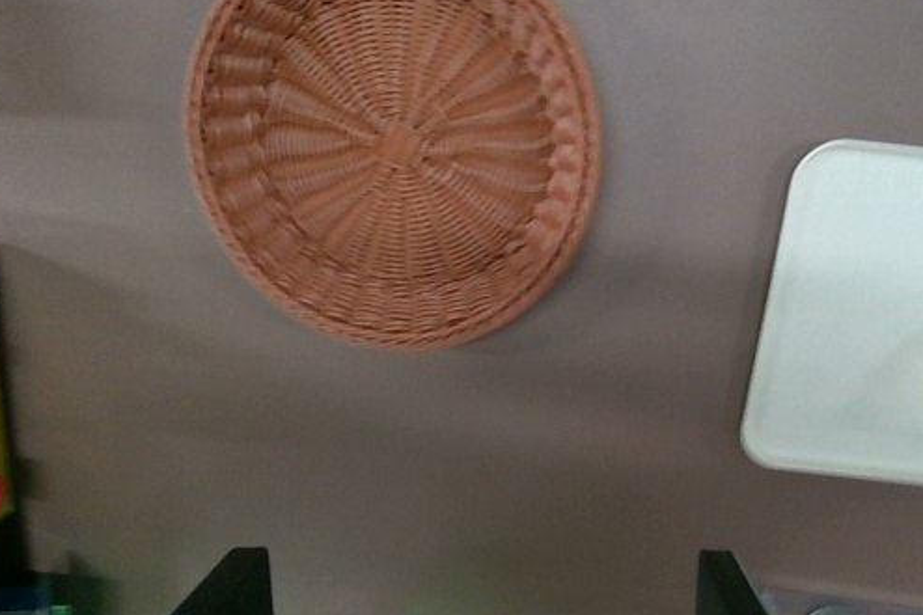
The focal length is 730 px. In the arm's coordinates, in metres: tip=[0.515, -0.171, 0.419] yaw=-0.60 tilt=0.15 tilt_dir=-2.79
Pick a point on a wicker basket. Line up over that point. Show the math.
Wicker basket: pixel (396, 122)
Spot straight below the gripper: (568, 255)
Offset right in the image ≈ -0.130 m
Offset up in the image ≈ 0.092 m
Image right, in the arm's axes = (cos(yaw), sin(yaw)) = (cos(-0.60), sin(-0.60)) = (0.825, -0.565)
Image up, in the arm's axes = (-sin(yaw), cos(yaw)) = (0.565, 0.825)
Move = offset right × image right + offset up × image up = -0.130 × (0.825, -0.565) + 0.092 × (0.565, 0.825) = (-0.055, 0.149) m
Target = tip + move = (0.515, -0.171) + (-0.055, 0.149) = (0.460, -0.022) m
Distance to move = √((-0.055)² + 0.149²) = 0.159 m
Lined up already (within 0.02 m)? 0.159 ≥ 0.02, so no
